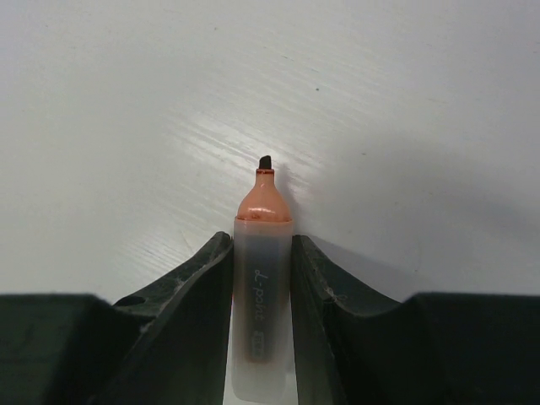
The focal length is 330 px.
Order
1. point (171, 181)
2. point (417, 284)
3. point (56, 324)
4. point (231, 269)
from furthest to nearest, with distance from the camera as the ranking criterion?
point (171, 181) > point (417, 284) > point (231, 269) > point (56, 324)

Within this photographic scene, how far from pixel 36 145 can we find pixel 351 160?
0.167 meters

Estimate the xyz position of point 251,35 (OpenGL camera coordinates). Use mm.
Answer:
(-8, 78, -156)

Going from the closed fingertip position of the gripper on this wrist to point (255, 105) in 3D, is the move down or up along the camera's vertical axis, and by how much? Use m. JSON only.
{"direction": "up", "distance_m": 0.063}

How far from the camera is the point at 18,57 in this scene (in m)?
0.180

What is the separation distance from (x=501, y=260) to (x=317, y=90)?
10.7 centimetres

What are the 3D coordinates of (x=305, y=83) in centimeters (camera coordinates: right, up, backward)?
(1.7, 5.4, -15.1)

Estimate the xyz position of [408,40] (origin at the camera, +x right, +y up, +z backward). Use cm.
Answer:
(6.1, 6.9, -14.3)

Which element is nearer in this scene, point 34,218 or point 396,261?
point 396,261

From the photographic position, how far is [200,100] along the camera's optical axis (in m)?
0.161

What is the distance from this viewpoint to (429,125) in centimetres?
14.2

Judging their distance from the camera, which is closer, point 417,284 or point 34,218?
point 417,284

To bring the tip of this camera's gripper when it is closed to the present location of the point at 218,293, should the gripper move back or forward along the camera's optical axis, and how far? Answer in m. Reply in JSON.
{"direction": "back", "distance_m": 0.055}

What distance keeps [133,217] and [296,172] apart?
0.282 ft

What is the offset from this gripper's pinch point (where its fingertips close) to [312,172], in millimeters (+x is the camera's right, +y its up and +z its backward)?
(23, 31, -2)

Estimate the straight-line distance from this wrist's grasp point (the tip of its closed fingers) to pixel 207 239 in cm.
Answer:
3.0

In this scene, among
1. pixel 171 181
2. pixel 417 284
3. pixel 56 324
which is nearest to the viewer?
pixel 56 324

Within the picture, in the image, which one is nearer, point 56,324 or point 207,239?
point 56,324

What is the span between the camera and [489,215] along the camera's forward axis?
0.138 metres

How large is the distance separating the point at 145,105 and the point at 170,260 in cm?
7.9

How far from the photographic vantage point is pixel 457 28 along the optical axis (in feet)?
0.457

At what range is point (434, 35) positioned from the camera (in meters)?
0.141

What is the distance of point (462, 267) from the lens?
5.53 inches

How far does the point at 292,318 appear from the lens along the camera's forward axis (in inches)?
5.29

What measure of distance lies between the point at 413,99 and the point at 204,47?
0.328 ft

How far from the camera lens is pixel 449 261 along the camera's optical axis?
5.57 inches

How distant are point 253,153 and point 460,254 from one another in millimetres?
101
